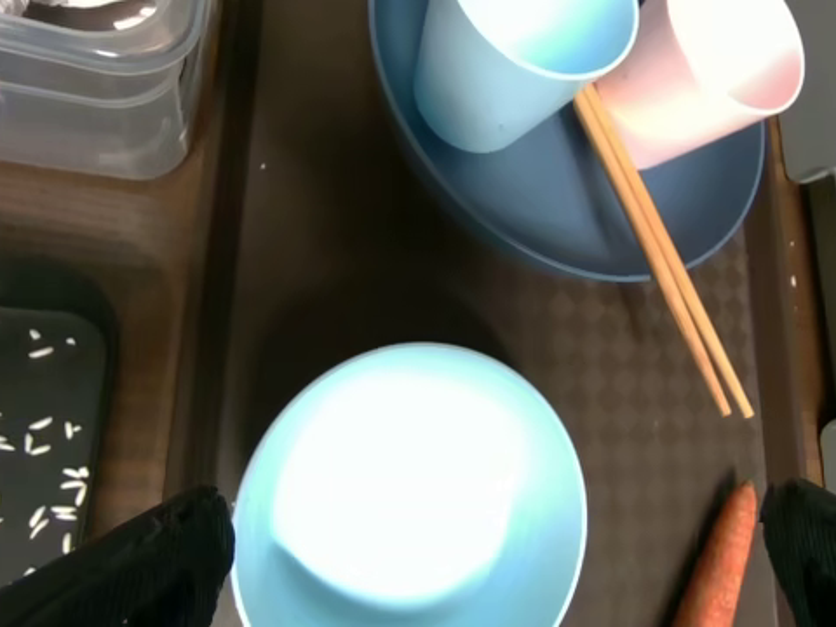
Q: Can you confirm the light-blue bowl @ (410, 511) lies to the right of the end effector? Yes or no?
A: no
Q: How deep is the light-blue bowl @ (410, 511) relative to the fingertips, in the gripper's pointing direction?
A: 9.6cm
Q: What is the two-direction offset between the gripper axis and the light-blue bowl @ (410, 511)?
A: 3.3cm left, 9.6cm down
